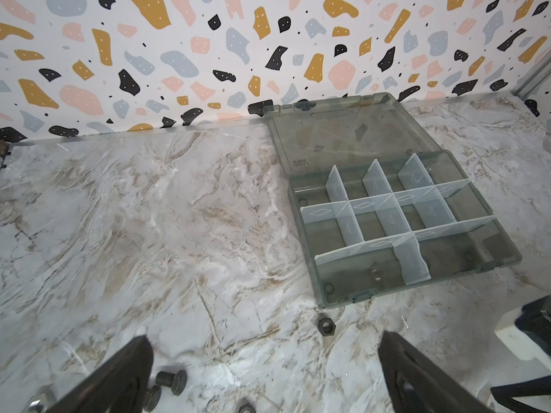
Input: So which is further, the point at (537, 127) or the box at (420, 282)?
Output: point at (537, 127)
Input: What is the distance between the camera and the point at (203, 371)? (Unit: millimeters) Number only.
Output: 284
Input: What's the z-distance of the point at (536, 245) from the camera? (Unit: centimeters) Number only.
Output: 40.6
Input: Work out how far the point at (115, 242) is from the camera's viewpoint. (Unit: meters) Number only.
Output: 0.353
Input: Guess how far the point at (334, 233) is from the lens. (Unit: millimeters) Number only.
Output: 386
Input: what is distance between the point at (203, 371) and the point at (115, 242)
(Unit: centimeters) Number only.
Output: 22.5
